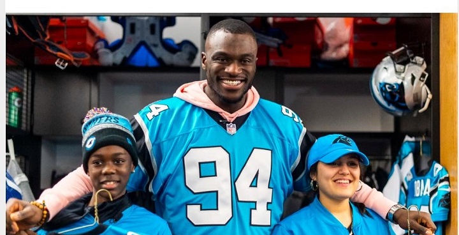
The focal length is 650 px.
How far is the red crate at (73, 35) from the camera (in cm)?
349.6
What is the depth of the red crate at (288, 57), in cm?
359.4
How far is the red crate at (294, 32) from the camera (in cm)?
360.0
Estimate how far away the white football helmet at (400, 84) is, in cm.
296.9
